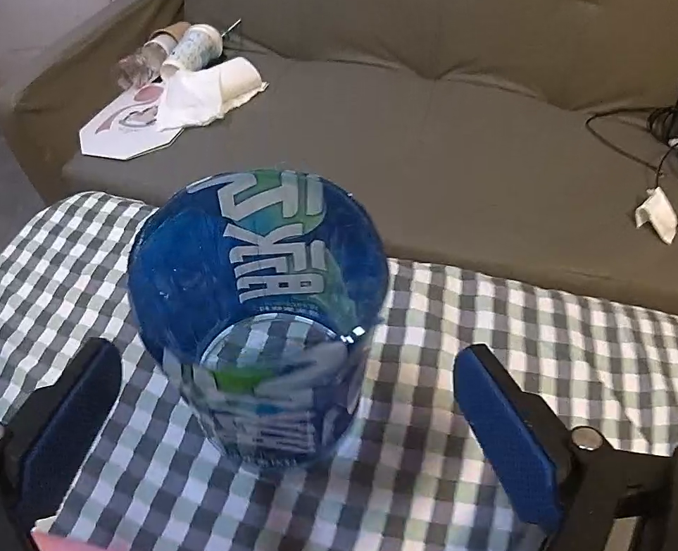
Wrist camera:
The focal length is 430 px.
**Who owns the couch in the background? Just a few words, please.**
Can't tell from the photo.

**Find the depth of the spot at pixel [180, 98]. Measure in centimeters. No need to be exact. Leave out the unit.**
67

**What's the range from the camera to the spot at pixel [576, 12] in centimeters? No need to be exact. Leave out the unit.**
65

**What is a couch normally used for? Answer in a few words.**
Sitting or lounging on.

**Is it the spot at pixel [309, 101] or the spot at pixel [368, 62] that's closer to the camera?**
spot at pixel [309, 101]

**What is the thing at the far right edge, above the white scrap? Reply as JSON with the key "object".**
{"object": "black cable"}

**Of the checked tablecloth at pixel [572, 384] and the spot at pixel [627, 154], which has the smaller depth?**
checked tablecloth at pixel [572, 384]

